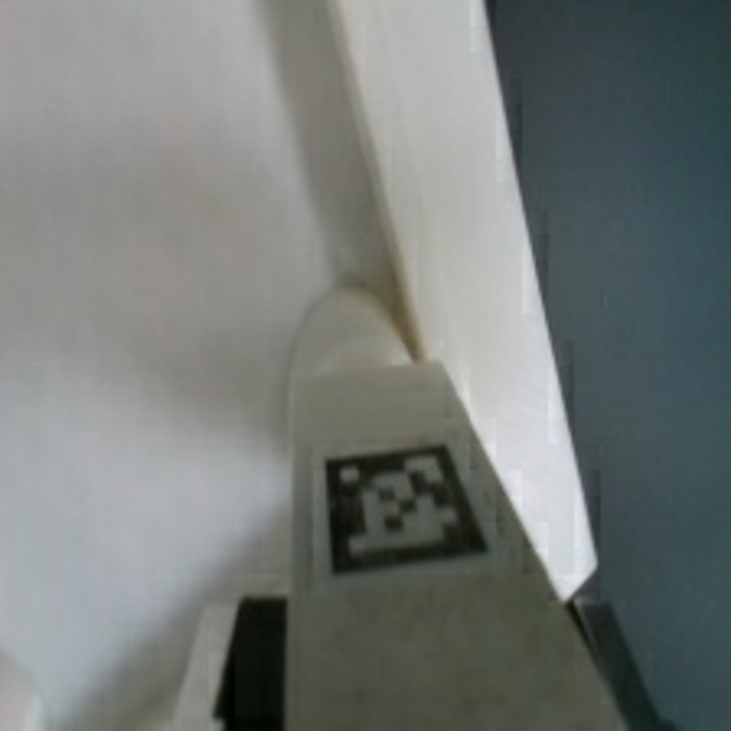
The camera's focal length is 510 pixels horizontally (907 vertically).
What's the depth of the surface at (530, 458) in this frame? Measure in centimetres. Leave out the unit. 12.1
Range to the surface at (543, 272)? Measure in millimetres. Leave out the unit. 145
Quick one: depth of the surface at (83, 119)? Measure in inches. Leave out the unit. 4.6
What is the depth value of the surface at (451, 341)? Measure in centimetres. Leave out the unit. 11.3
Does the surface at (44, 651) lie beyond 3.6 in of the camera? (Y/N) Y.
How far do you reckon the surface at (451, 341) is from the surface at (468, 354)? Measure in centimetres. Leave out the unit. 0.4
